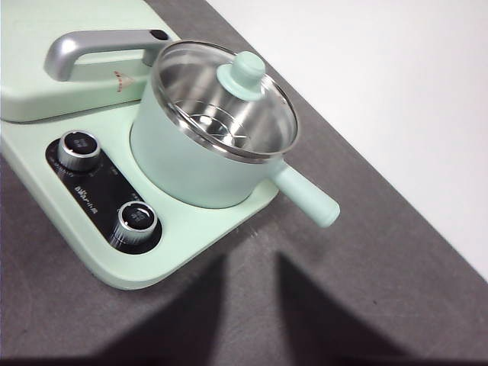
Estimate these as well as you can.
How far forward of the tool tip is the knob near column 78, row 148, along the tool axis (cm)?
19.0 centimeters

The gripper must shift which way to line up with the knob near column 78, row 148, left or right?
left

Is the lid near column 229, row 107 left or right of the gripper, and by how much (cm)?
2.3 centimeters left

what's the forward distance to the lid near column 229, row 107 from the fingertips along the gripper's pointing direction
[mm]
291 millimeters

